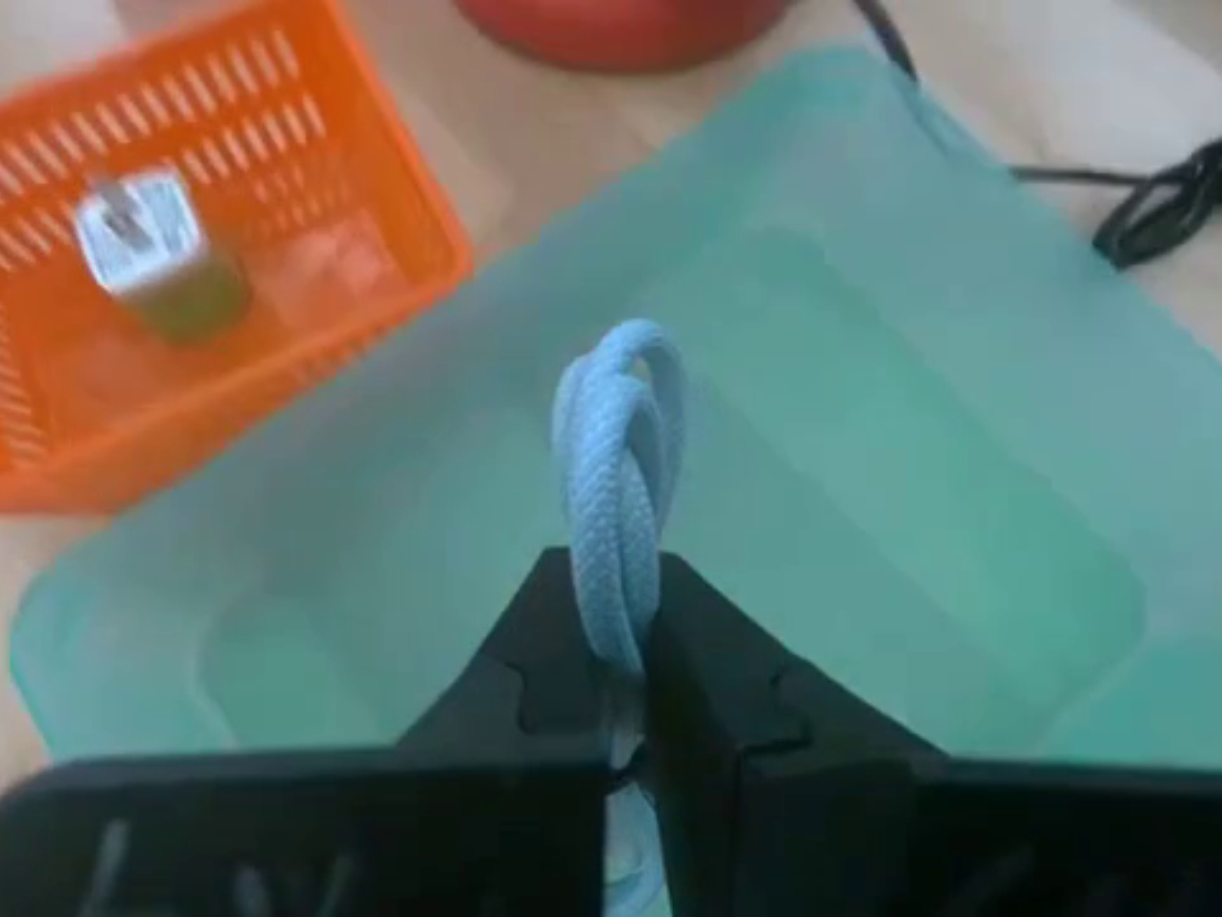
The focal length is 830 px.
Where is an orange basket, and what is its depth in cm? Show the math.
Location: (49, 411)
Opposite edges: (61, 76), (213, 452)
Size in the image = sqrt((213 - 61)^2 + (452 - 76)^2) = 406 px
Physical size: about 11.8 cm
Depth = focal length * physical size / size in the image = 830 * 11.8 / 406 = 24.1 cm
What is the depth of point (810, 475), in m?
0.257
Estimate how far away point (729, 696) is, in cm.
6.8
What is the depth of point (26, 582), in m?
0.254
